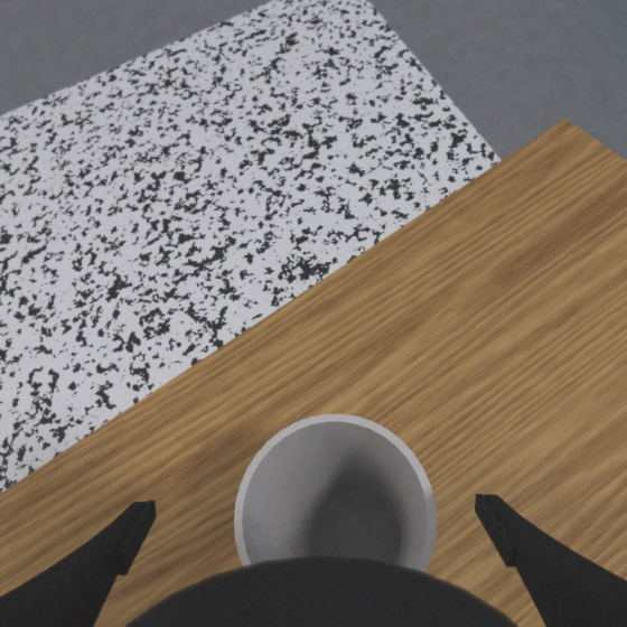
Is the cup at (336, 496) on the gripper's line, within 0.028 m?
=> Nope.
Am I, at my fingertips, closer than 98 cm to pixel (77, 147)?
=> Yep.
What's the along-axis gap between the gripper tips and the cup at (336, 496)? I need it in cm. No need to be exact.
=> 11 cm.
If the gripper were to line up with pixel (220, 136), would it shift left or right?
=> Left.
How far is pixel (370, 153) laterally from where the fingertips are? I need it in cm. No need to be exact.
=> 4 cm to the right.
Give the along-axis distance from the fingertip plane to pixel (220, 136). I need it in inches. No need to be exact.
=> 12 in.
